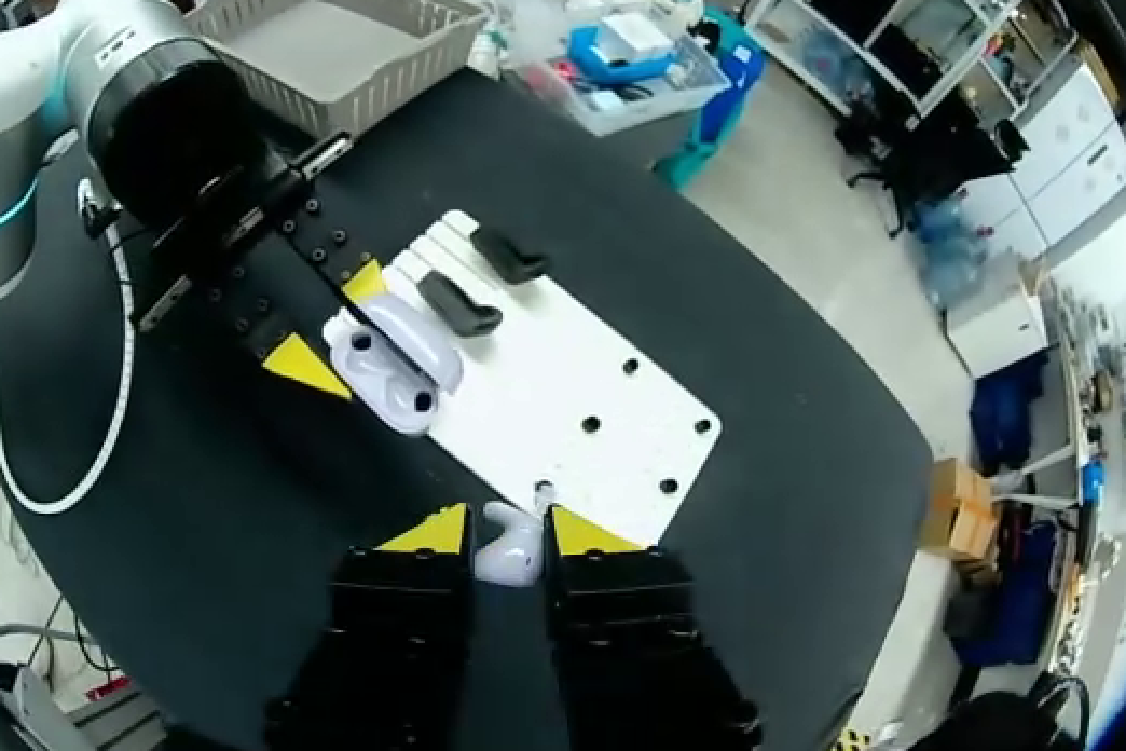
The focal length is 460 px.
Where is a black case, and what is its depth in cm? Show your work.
Position in the image: (454, 305)
Edge pixels: (417, 283), (493, 332)
Apparent size = √((493 − 417)² + (332 − 283)²) = 90 px
True size ≈ 6.7 cm
Distance from the camera = focal length × true size ÷ apparent size = 460 × 6.7 ÷ 90 = 34.2 cm
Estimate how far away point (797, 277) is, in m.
1.548
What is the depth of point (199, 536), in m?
0.255
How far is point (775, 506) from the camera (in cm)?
34.8
